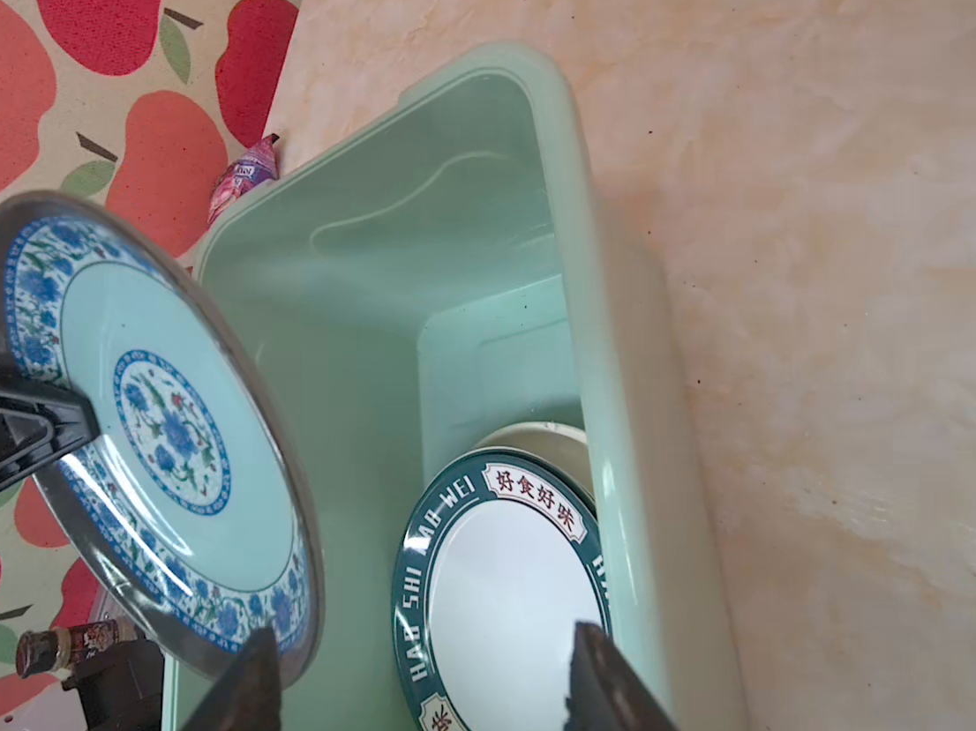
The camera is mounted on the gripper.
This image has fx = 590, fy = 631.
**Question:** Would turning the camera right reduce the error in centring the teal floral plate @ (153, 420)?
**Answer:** no

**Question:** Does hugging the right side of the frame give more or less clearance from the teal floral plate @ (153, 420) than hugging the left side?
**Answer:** more

